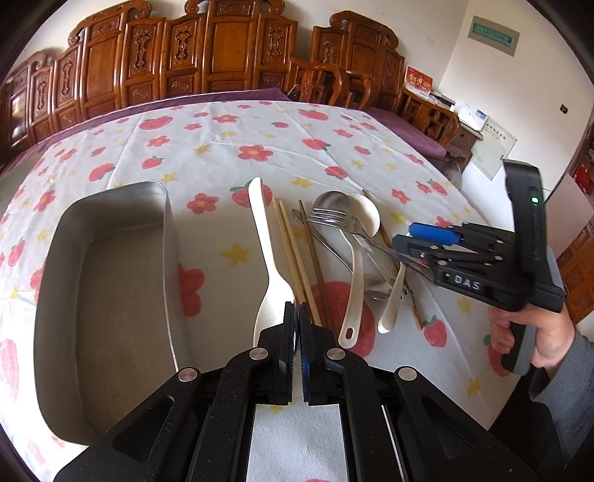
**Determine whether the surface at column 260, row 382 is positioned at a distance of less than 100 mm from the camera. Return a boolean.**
True

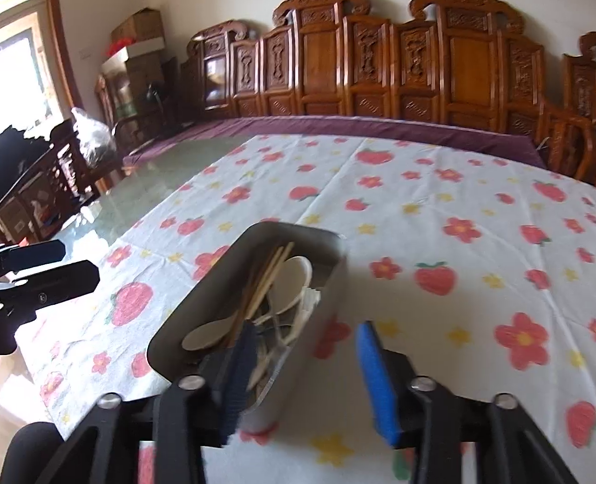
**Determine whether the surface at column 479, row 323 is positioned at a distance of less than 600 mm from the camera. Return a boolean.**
True

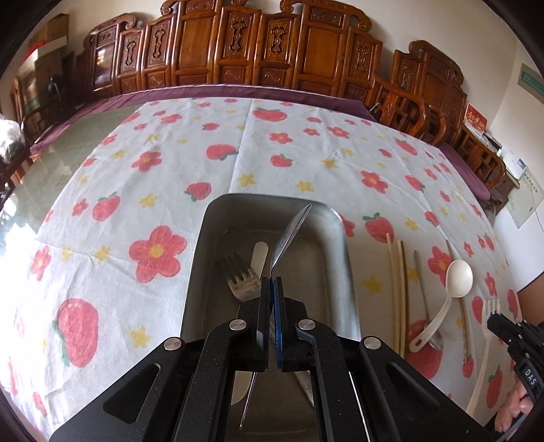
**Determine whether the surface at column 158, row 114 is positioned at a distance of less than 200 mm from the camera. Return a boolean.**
False

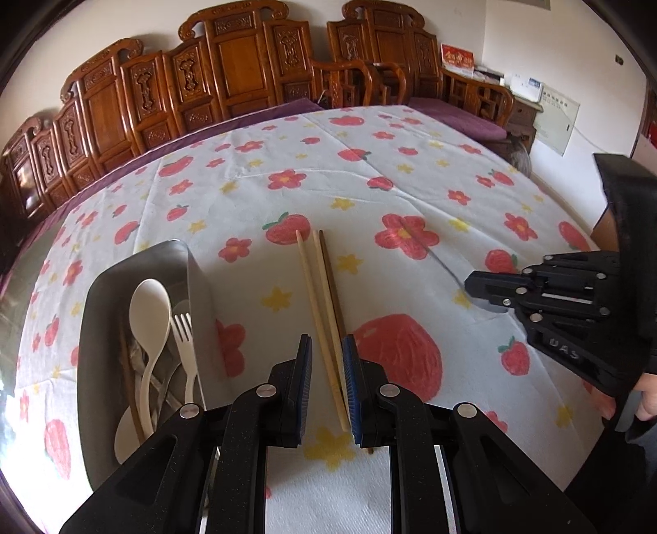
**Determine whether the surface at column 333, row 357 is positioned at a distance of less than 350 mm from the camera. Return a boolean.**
True

